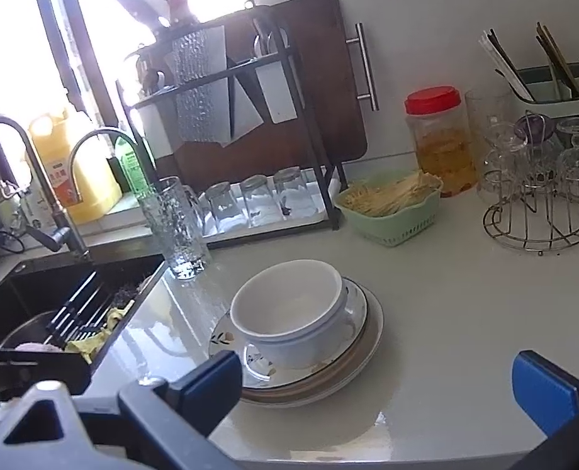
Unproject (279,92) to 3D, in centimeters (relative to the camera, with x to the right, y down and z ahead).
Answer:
(-2.0, -20.7, 66.2)

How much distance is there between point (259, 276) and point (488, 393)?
266 millimetres

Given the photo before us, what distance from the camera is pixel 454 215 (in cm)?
66.4

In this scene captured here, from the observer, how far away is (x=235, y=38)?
0.658 metres

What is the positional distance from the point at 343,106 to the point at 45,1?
2.723 feet

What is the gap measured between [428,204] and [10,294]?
1146 mm

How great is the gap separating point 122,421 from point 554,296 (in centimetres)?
49.0

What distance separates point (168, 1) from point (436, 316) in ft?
1.899

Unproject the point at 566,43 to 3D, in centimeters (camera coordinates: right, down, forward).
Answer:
(44.5, -32.7, 62.5)

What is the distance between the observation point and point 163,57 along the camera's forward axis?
683mm

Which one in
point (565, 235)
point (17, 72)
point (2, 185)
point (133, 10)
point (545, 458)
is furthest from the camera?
point (2, 185)

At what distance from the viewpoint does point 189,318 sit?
2.171 feet

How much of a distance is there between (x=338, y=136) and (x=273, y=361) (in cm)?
42.7

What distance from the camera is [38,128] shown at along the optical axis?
3.310ft

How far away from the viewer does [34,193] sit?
1.187 metres

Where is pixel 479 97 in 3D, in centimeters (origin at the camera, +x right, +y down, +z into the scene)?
(28.6, -21.4, 65.1)

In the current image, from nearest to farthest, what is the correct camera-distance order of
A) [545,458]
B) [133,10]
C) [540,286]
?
1. [545,458]
2. [540,286]
3. [133,10]

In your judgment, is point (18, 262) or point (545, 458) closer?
point (545, 458)

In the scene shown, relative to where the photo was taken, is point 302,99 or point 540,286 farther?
point 302,99

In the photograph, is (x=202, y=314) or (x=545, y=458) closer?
(x=545, y=458)

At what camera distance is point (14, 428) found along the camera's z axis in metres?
0.068

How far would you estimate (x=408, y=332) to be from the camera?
1.597ft

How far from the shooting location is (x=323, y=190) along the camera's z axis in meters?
0.715
